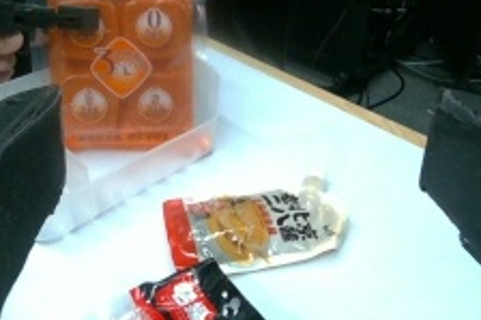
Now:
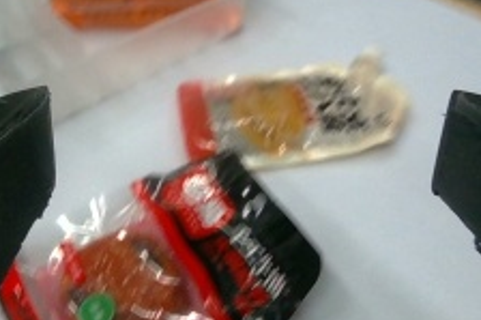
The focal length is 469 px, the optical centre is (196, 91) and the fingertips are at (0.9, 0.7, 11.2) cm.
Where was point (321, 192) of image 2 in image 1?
[283, 293]
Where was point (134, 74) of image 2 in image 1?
[125, 192]
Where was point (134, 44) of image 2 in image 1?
[126, 169]
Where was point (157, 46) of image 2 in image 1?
[145, 168]
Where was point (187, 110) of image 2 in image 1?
[172, 225]
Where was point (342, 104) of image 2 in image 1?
[297, 216]
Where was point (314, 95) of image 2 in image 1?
[275, 209]
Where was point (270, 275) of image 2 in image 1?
out of view
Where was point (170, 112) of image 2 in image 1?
[158, 227]
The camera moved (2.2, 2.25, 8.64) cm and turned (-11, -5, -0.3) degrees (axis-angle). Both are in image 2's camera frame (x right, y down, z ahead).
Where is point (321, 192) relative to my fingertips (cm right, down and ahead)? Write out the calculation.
Same point in image 1: (283, 293)
Lens distortion: small
Without the rotation = (283, 293) rotated by (11, 5, 0.3) degrees = (319, 197)
Parallax in y = 197 - 192 = 5 px, too small to triangulate
Depth by eye ≈ 29.2 cm
Right of the camera = (x - centre x) × depth / focal length = (321 - 196) × 29.2 / 469 = 7.8 cm
Down from the camera = (y - centre y) × depth / focal length = (192 - 91) × 29.2 / 469 = 6.3 cm
From the fingertips = (right, down, depth) - fingertips = (7.8, 6.3, 29.2) - (0.9, 0.7, 11.2) = (6.9, 5.6, 18.0) cm
Would the fingertips close on that exact spot? no
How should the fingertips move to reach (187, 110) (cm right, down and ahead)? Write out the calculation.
Same point in image 1: (172, 225)
Lens distortion: small
Without the rotation = (172, 225) rotated by (11, 5, 0.3) degrees = (213, 131)
Parallax in x = 213 - 187 = 26 px
Pixels from centre = 213 - 196 = 17 px
Depth = (focal length × move right - pixels from centre × move ahead) / parallax = (469 × 2.2 - 17 × 8.64) / 26 = (1031.8 - 146.88) / 26 = 884.92 / 26 = 34.0 cm
Right of the camera = (x - centre x) × depth / focal length = (187 - 196) × 34.0 / 469 = -0.7 cm
Down from the camera = (y - centre y) × depth / focal length = (110 - 91) × 34.0 / 469 = 1.4 cm
From the fingertips = (right, down, depth) - fingertips = (-0.7, 1.4, 34.0) - (0.9, 0.7, 11.2) = (-1.6, 0.7, 22.8) cm
Would the fingertips close on that exact spot? no
